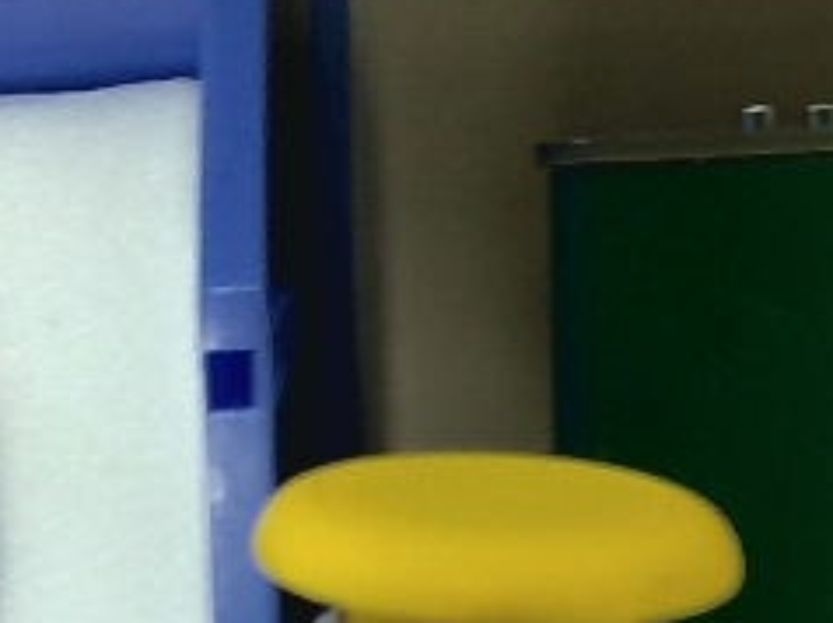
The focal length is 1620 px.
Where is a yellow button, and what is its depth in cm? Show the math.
Location: (470, 565)
Endpoints: (264, 567), (743, 567)
Size in pixels = 743 - 264 = 479 px
Actual size: about 4.4 cm
Depth = focal length * actual size / size in pixels = 1620 * 4.4 / 479 = 14.9 cm
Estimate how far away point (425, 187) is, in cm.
41.2
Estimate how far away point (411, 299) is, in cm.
41.6
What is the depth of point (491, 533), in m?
0.14
